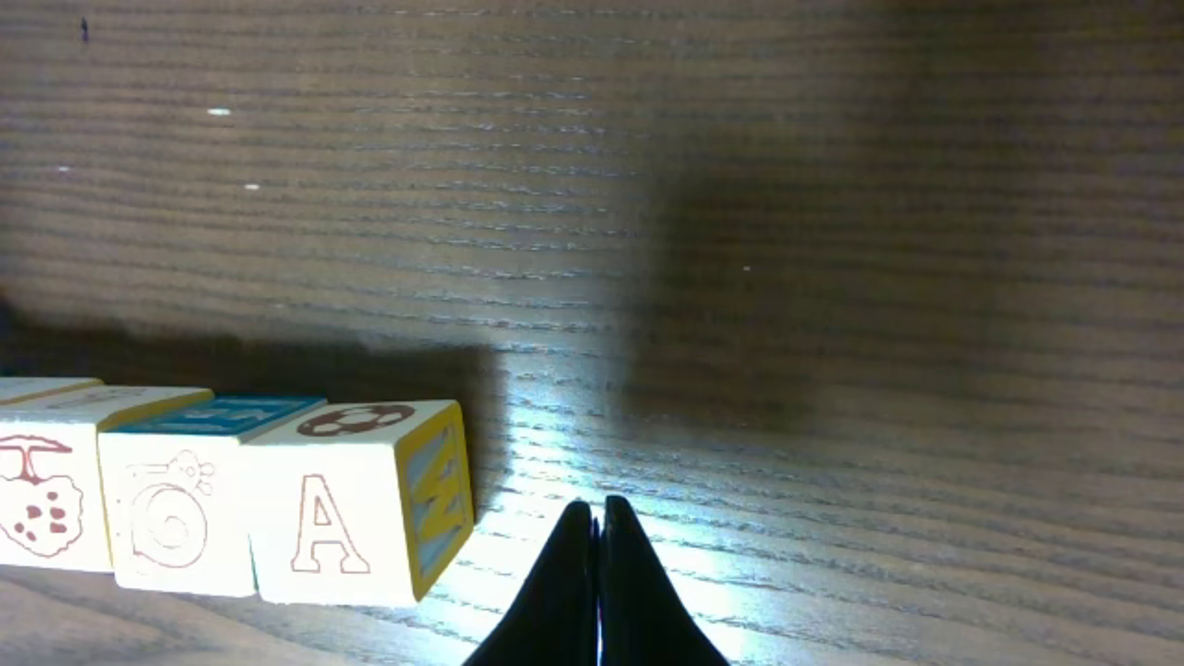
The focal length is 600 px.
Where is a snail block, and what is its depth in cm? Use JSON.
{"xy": [167, 454], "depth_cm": 10.6}
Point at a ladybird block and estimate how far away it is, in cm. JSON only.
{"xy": [50, 489], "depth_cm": 11.3}
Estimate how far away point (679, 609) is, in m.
0.062
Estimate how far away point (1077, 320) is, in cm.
10.4
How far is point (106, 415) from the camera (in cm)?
11.3
